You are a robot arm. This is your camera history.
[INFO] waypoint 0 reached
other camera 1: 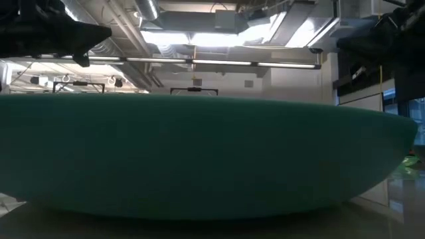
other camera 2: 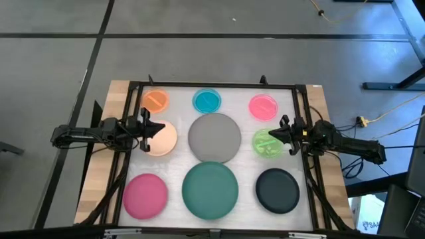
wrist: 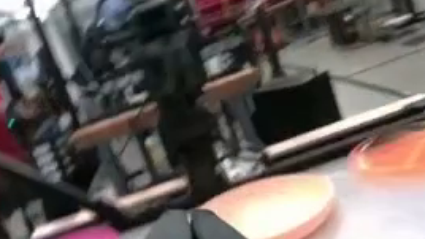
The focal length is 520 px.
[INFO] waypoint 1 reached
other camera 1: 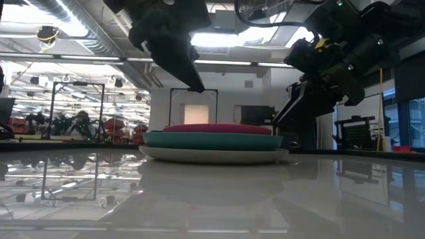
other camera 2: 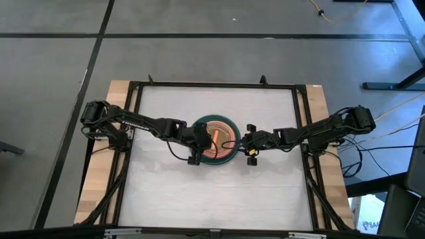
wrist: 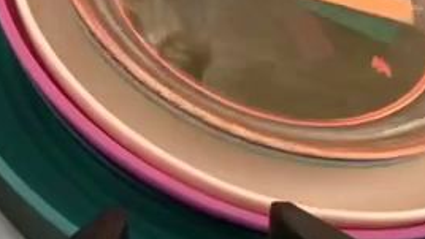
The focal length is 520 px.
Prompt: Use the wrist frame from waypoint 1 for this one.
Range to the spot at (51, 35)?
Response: 142mm

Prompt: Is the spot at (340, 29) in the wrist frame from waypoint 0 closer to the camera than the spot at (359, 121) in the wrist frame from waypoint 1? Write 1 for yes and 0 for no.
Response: 0

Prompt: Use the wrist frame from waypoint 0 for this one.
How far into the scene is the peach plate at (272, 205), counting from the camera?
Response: 672mm

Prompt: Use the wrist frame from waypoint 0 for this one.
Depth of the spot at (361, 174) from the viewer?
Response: 700mm

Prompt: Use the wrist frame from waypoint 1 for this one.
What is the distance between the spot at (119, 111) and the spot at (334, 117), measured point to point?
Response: 71mm

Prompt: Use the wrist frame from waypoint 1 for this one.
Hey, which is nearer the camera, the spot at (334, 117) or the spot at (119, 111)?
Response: the spot at (119, 111)

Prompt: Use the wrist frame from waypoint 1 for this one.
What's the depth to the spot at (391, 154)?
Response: 149mm

